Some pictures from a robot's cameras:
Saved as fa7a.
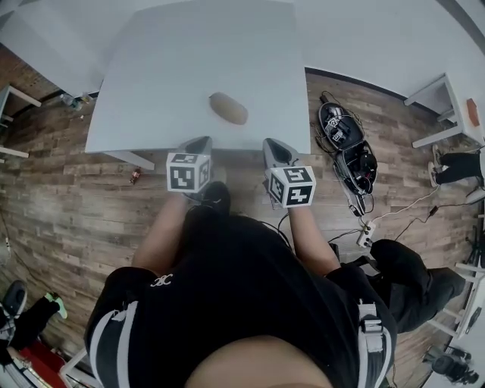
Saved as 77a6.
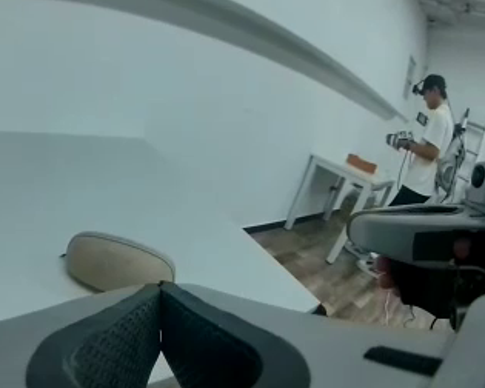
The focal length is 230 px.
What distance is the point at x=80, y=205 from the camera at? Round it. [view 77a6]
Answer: 46 centimeters
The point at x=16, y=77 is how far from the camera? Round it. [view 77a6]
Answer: 60 centimeters
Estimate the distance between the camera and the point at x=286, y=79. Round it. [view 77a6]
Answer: 166 centimeters
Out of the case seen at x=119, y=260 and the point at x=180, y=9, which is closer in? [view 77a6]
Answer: The case seen at x=119, y=260
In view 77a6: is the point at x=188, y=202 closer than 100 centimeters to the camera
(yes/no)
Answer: Yes
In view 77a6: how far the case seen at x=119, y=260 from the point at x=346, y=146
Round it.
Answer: 284 centimeters
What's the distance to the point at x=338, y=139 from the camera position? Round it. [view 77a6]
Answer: 251 centimeters
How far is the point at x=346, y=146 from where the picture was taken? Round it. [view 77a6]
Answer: 271 centimeters
